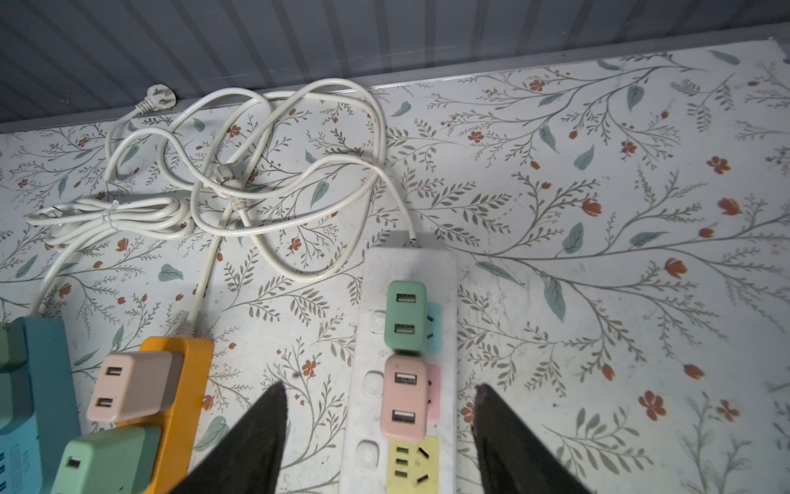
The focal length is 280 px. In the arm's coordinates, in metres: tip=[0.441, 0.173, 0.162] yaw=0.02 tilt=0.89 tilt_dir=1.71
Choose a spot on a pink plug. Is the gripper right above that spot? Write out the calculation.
Pink plug: pixel (403, 397)
Spot straight below the gripper: (397, 387)
Error right in the picture ≈ 0.004 m
Error up in the picture ≈ -0.005 m
Picture right, in the arm's axes = (cos(yaw), sin(yaw)) = (cos(0.02), sin(0.02)) = (1.000, 0.020)
Picture up, in the arm's axes = (-sin(yaw), cos(yaw)) = (-0.020, 1.000)
Move = error right × picture right + error up × picture up = 0.004 × (1.000, 0.020) + (-0.005) × (-0.020, 1.000) = (0.004, -0.005) m
Target = tip + move = (0.441, 0.173) + (0.004, -0.005) = (0.445, 0.168) m
Distance to move = √(0.004² + (-0.005)²) = 0.006 m
Lined up (within 0.02 m)? 0.006 < 0.02, so yes
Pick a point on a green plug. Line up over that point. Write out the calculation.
Green plug: pixel (405, 316)
Spot straight below the gripper: (397, 387)
Error right in the picture ≈ 0.007 m
Error up in the picture ≈ 0.038 m
Picture right, in the arm's axes = (cos(yaw), sin(yaw)) = (cos(0.02), sin(0.02)) = (1.000, 0.020)
Picture up, in the arm's axes = (-sin(yaw), cos(yaw)) = (-0.020, 1.000)
Move = error right × picture right + error up × picture up = 0.007 × (1.000, 0.020) + 0.038 × (-0.020, 1.000) = (0.006, 0.038) m
Target = tip + move = (0.441, 0.173) + (0.006, 0.038) = (0.447, 0.211) m
Distance to move = √(0.006² + 0.038²) = 0.038 m
Lined up before moving (within 0.02 m)? 0.038 ≥ 0.02, so no
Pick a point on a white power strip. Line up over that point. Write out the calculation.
White power strip: pixel (371, 342)
Spot straight below the gripper: (397, 387)
Error right in the picture ≈ -0.023 m
Error up in the picture ≈ 0.028 m
Picture right, in the arm's axes = (cos(yaw), sin(yaw)) = (cos(0.02), sin(0.02)) = (1.000, 0.020)
Picture up, in the arm's axes = (-sin(yaw), cos(yaw)) = (-0.020, 1.000)
Move = error right × picture right + error up × picture up = -0.023 × (1.000, 0.020) + 0.028 × (-0.020, 1.000) = (-0.024, 0.028) m
Target = tip + move = (0.441, 0.173) + (-0.024, 0.028) = (0.417, 0.201) m
Distance to move = √((-0.024)² + 0.028²) = 0.037 m
Lined up before moving (within 0.02 m)? 0.037 ≥ 0.02, so no
